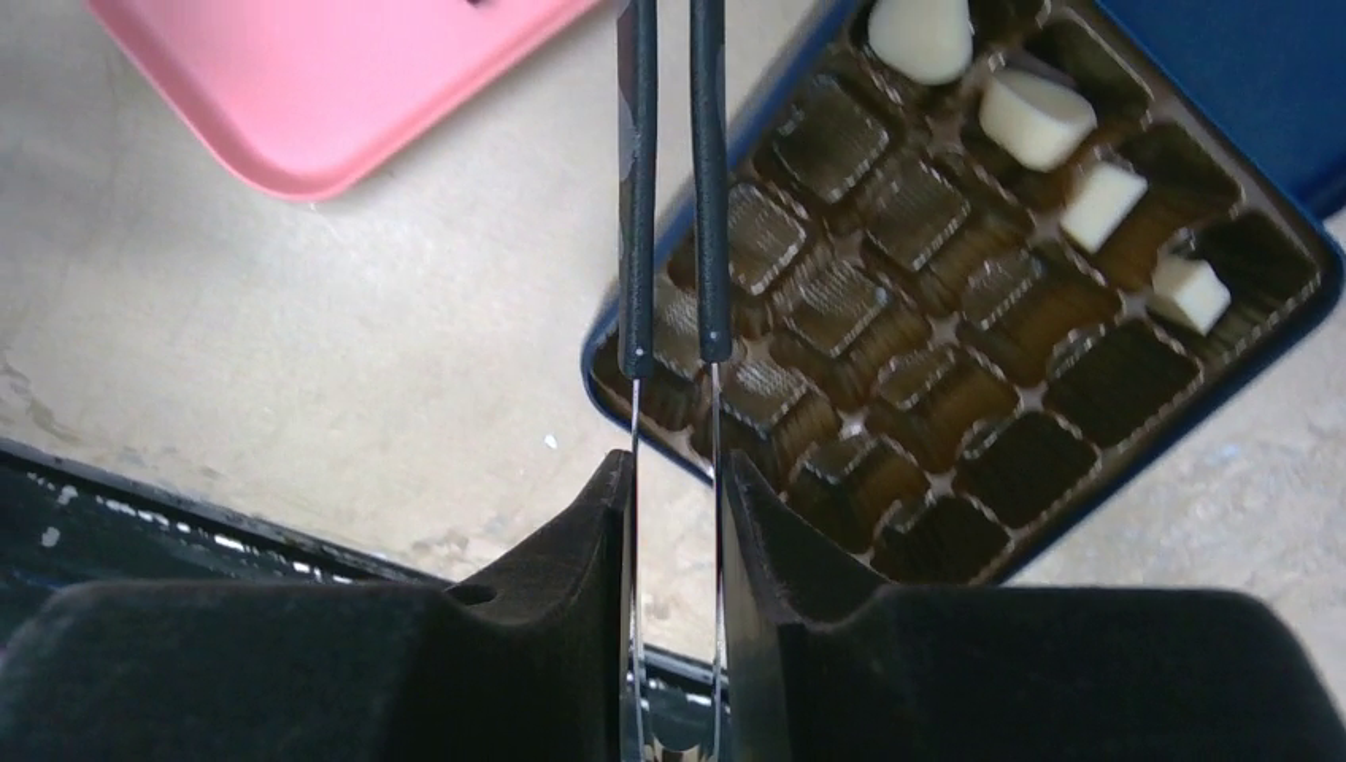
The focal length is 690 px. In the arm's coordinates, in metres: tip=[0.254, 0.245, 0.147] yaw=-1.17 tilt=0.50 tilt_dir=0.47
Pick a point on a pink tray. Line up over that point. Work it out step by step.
Pink tray: pixel (305, 83)
Going straight down, the gripper lands at: (693, 309)
Gap right in the image ≈ -0.139 m
Gap up in the image ≈ 0.079 m
Image right, in the arm's axes = (cos(yaw), sin(yaw)) = (cos(-1.17), sin(-1.17)) = (0.390, -0.921)
Image up, in the arm's axes = (-sin(yaw), cos(yaw)) = (0.921, 0.390)
Move = gap right × image right + gap up × image up = -0.139 × (0.390, -0.921) + 0.079 × (0.921, 0.390) = (0.019, 0.159) m
New position = tip + move = (0.254, 0.245) + (0.019, 0.159) = (0.273, 0.404) m
Length of the move = √(0.019² + 0.159²) = 0.160 m
Already lined up (within 0.02 m)? 0.160 ≥ 0.02, so no
